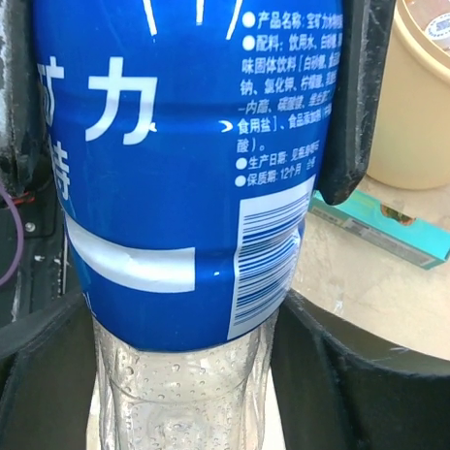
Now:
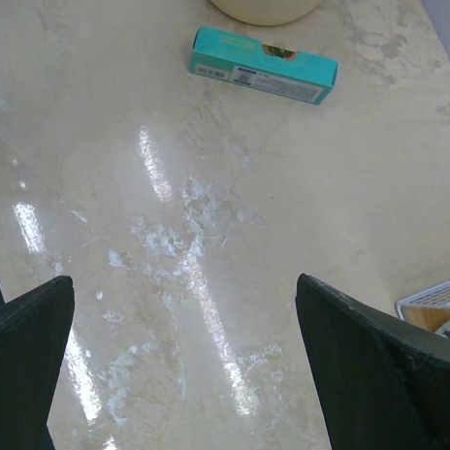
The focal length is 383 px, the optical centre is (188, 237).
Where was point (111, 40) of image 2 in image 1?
hidden
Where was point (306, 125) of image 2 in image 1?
[410, 287]
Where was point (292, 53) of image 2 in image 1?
[409, 219]
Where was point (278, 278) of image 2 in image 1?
hidden
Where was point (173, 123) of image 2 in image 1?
hidden
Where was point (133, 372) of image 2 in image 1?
out of view
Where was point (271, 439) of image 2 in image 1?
out of view
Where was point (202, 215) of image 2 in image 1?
hidden
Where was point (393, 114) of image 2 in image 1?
out of view
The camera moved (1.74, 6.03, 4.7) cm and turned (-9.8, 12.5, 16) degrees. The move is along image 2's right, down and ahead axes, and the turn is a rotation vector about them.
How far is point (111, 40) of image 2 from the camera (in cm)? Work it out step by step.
In image 1: hidden, so can't triangulate
Estimated depth: about 51.8 cm
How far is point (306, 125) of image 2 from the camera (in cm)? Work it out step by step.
In image 1: (410, 287)
Lens distortion: small
Without the rotation = (410, 287) rotated by (9.8, -12.5, -16) degrees = (307, 174)
Parallax in y = 174 - 125 = 49 px
Pixels from centre = 174 - 237 = -63 px
Depth = (focal length * move down - pixels from centre * move ahead) / parallax = (383 * 6.03 - (-63) * 4.7) / 49 = (2309.49 - (-296.1)) / 49 = 2605.59 / 49 = 53.2 cm
